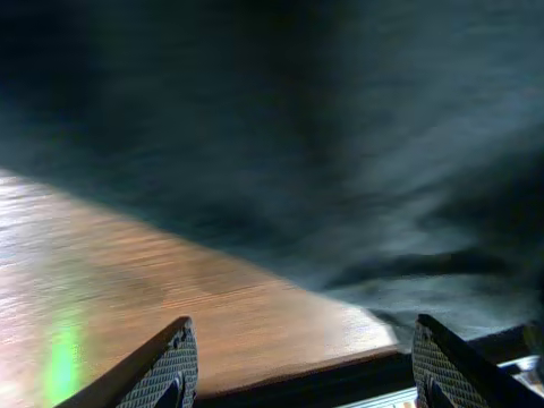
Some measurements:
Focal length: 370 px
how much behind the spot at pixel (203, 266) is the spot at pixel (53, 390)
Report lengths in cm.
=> 5.1 centimetres
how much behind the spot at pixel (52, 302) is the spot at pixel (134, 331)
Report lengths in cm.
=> 2.2 centimetres
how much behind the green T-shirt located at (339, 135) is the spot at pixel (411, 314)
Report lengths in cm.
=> 5.3 centimetres
